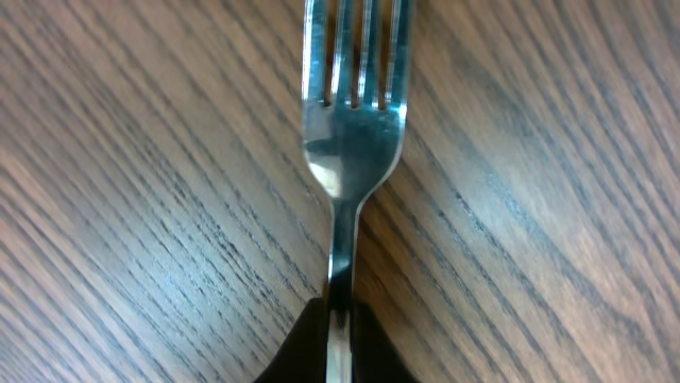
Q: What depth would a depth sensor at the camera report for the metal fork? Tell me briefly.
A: Its depth is about 8.5 centimeters.
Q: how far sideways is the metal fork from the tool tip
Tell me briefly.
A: Looks like 0.4 centimeters right.
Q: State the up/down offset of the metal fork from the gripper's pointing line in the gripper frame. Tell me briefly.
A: Around 4.7 centimeters up, I think.
